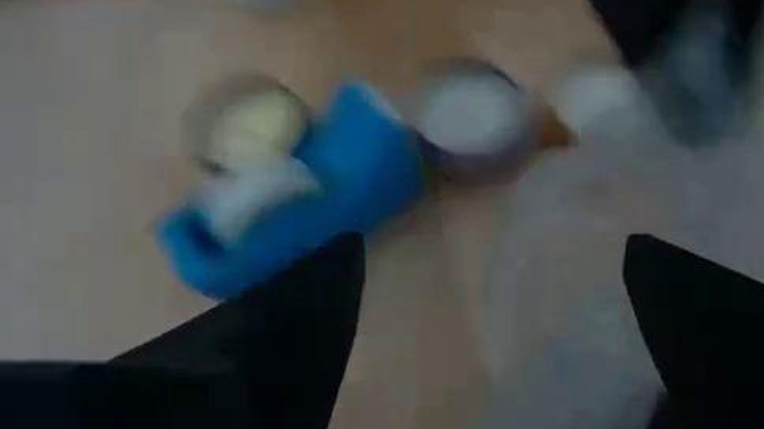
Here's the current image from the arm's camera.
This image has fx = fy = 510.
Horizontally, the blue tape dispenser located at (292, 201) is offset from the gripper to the left.
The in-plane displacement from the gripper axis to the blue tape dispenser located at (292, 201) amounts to 8.1 cm to the left and 4.0 cm down.
